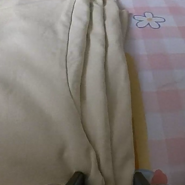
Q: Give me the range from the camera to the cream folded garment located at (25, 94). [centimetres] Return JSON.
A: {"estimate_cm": 17.9}
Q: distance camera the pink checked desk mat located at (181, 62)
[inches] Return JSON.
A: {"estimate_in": 8.5}
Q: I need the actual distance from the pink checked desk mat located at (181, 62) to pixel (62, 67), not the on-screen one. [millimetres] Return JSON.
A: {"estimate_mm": 132}
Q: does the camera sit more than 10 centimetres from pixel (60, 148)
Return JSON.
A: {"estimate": true}
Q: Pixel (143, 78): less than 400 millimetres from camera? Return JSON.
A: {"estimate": true}
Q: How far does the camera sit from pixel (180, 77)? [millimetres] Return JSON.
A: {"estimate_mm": 204}
